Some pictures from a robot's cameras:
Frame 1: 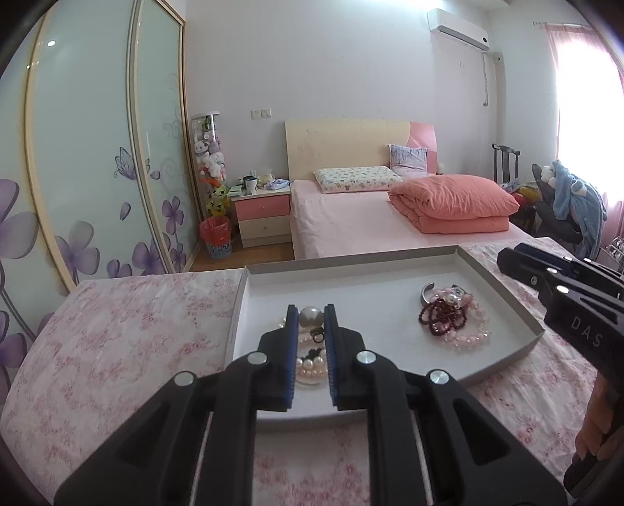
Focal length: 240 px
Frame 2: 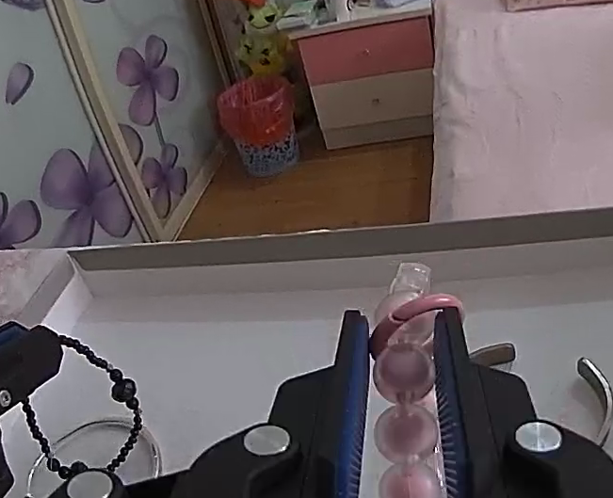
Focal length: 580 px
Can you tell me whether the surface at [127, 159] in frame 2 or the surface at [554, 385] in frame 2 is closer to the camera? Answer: The surface at [554, 385] in frame 2, I think.
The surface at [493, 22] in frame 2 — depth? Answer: Its depth is about 1.42 m.
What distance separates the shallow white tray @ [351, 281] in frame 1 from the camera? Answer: Approximately 0.32 m.
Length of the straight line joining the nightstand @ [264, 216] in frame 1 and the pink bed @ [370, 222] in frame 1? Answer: Around 0.95 m, point to point.
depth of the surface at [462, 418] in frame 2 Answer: The camera is 0.08 m from the surface at [462, 418] in frame 2.
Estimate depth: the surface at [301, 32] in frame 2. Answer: Around 1.80 m.
